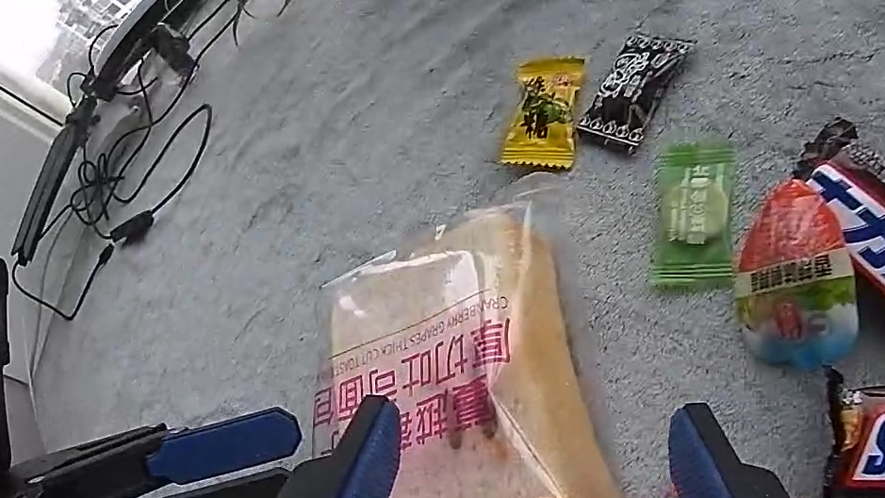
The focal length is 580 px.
Along the camera's viewing axis, the green packet at 694,176 is 17.5 centimeters out.
From the image, the width of the green packet at 694,176 is estimated at 2.2 centimeters.
